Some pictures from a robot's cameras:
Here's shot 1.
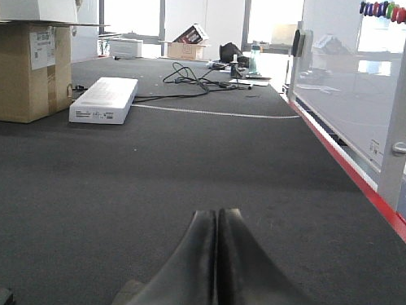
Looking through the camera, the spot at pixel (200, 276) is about 8.3 cm away.
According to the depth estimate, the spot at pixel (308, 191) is 71.6 cm from the camera.
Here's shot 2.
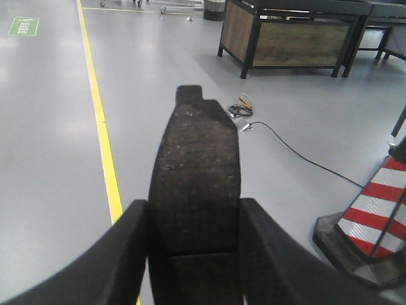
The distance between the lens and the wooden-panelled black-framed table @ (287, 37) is 298.7 cm.
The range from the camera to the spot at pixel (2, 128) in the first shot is 97.5 cm.
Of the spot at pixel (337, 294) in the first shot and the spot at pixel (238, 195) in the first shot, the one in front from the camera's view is the spot at pixel (337, 294) in the first shot.
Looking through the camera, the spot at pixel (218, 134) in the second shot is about 12.3 cm away.
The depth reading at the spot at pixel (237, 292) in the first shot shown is 7.7 cm.
